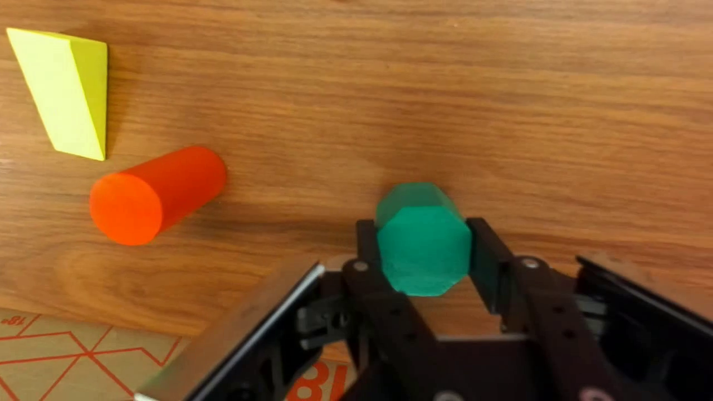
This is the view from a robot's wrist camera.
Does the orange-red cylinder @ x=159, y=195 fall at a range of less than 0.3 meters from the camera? yes
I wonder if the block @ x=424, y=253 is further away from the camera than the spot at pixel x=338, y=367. no
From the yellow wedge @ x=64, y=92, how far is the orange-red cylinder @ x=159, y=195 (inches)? 3.6 inches
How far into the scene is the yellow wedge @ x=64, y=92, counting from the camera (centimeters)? 20.3 centimeters
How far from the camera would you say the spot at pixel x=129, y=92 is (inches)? 8.7 inches
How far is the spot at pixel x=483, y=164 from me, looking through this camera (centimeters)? 20.9 centimeters
